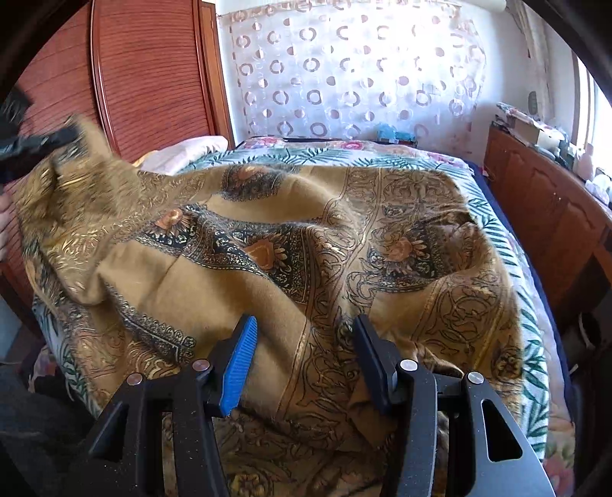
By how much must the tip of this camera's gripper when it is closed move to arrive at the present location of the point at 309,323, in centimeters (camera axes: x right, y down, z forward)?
(0.4, -0.2, 1.0)

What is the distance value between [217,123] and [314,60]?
1108mm

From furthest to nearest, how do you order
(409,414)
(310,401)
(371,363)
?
(310,401)
(371,363)
(409,414)

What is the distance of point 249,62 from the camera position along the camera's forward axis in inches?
63.27

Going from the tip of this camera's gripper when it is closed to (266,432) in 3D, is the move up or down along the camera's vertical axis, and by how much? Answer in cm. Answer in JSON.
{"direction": "down", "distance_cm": 5.1}

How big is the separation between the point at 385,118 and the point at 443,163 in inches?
34.68

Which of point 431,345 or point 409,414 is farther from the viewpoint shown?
point 431,345

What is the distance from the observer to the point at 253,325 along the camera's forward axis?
11.7 centimetres

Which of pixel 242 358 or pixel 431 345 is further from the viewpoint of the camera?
pixel 431 345

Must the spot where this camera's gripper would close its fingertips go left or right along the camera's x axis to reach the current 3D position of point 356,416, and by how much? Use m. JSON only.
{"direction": "right", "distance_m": 0.026}

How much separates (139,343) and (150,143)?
44.29 inches

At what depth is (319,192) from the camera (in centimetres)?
24.2

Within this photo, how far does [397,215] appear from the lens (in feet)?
0.71

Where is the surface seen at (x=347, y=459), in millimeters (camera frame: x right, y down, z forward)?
(23, 99, 91)

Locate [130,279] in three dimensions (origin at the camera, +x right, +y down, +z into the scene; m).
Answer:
(-0.128, 0.011, 0.147)

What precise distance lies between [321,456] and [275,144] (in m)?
1.62

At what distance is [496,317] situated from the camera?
0.376 ft

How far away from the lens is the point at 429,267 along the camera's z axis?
0.17 metres

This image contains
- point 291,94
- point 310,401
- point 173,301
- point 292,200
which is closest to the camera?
point 310,401

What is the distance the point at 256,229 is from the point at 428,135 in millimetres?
2160

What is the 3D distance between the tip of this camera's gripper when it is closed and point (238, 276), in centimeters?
5.4

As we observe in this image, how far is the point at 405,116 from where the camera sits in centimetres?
164.4

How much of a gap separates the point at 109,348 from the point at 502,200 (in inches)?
83.49

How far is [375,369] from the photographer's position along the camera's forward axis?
0.08 meters

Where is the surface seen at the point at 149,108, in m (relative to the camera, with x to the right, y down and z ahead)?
(-0.705, -0.730, 0.768)

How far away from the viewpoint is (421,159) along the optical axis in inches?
47.41

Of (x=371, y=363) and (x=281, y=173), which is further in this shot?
(x=281, y=173)
